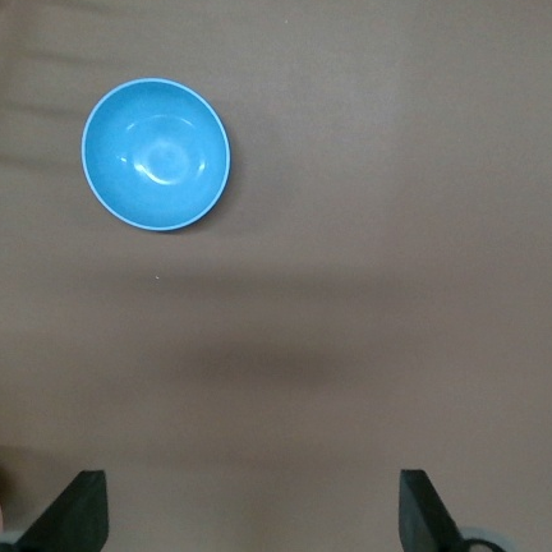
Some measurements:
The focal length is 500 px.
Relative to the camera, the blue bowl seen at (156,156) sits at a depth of 49.3 centimetres.
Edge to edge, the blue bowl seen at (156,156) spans 13.5 centimetres.
